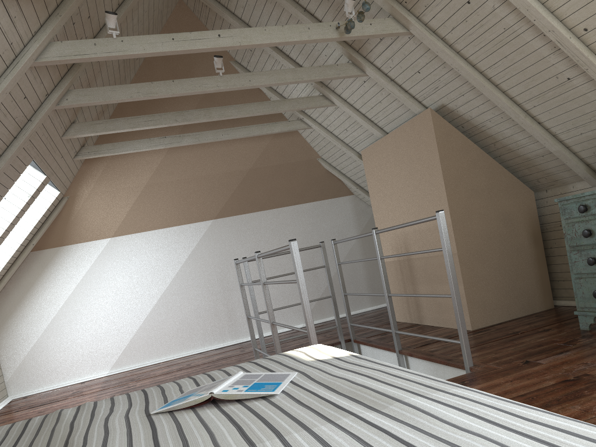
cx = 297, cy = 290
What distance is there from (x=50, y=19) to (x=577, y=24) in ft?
7.97

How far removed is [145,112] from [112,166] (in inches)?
22.7

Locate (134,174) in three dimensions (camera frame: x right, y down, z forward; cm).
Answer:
(-149, -106, 467)

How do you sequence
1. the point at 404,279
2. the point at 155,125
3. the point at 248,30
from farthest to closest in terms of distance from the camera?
the point at 404,279, the point at 155,125, the point at 248,30

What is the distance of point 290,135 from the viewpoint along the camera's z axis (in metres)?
4.99

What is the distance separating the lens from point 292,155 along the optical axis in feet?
16.8

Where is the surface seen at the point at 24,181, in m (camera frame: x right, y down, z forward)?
(-1.99, -0.79, 3.72)

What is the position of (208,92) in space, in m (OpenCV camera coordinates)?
(-0.57, -1.25, 3.24)

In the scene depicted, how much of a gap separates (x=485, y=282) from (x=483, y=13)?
170cm

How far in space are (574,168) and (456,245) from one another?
0.85 metres

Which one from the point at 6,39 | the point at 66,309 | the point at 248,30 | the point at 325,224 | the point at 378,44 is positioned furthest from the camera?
the point at 325,224

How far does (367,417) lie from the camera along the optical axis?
32.0 inches

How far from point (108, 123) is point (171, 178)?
1.22 metres

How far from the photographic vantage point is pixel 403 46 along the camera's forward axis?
3.15 m

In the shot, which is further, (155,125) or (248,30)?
(155,125)

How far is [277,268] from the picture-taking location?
543cm

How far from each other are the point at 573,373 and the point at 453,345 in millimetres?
1009

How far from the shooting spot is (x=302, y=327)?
5.45 metres

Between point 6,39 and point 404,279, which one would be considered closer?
point 6,39

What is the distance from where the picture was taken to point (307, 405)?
0.94 meters

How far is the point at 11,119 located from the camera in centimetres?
264

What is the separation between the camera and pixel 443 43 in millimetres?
2925

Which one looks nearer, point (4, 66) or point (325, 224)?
point (4, 66)
